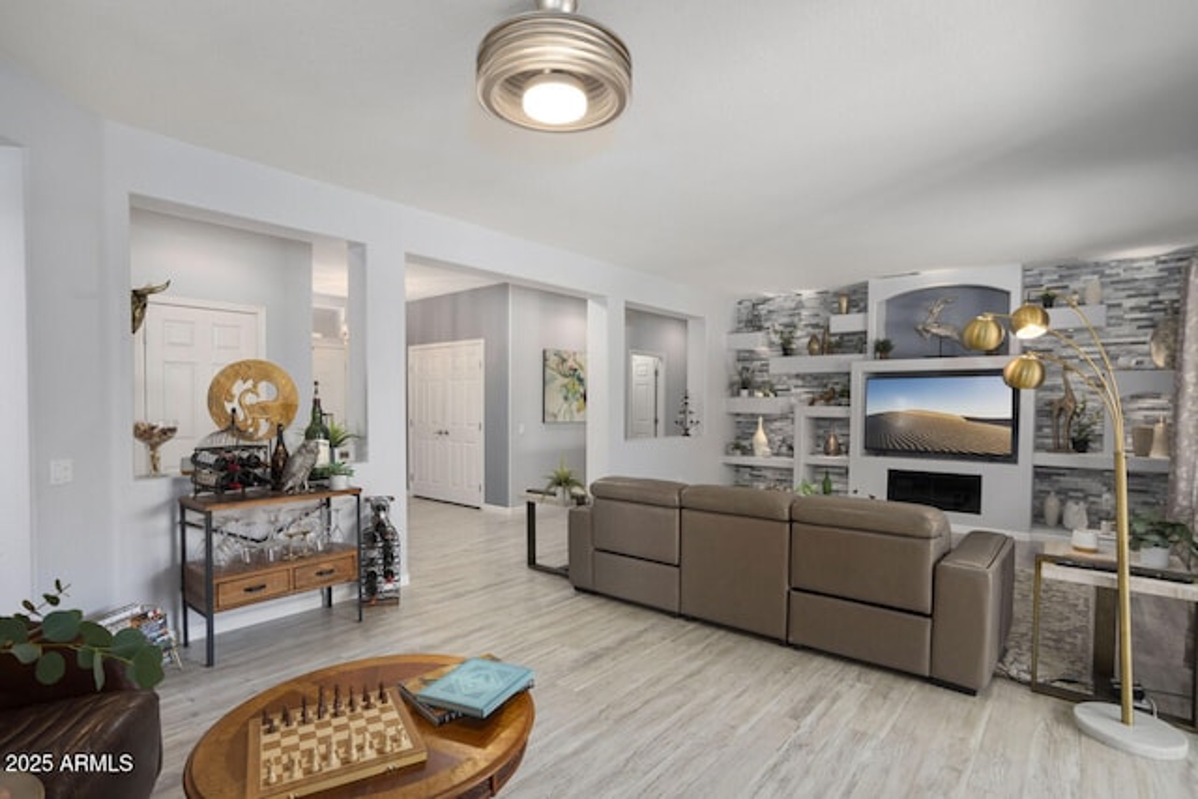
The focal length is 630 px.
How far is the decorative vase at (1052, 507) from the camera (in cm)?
598.4
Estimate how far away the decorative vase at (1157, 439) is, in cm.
514.8
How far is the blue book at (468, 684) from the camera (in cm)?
167.2
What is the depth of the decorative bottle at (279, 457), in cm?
358.6
